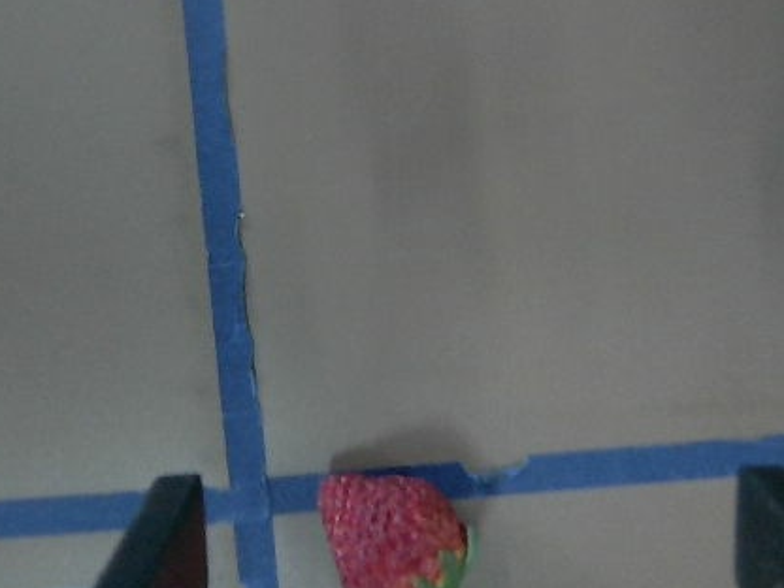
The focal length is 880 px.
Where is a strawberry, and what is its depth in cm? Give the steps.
Pixel: (398, 539)
Opposite edges: (332, 549), (468, 549)
Span in the image = 468 - 332 = 136 px
Actual span ≈ 3.1 cm
Depth = focal length · actual span / span in the image = 880 · 3.1 / 136 = 20.1 cm
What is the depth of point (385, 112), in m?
0.215
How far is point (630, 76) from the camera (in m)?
0.213
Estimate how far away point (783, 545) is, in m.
0.128
